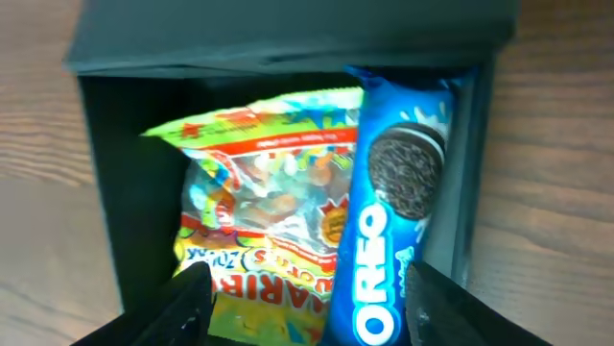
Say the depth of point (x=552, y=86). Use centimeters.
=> Approximately 14.3 cm.
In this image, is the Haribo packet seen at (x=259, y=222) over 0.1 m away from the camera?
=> yes
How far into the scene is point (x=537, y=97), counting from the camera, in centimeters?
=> Roughly 14.6 cm from the viewpoint.
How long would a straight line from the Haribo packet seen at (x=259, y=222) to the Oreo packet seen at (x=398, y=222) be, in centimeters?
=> Best guess: 9.4 cm.
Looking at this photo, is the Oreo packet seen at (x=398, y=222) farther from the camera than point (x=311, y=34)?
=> yes
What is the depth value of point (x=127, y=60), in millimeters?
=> 146 mm.
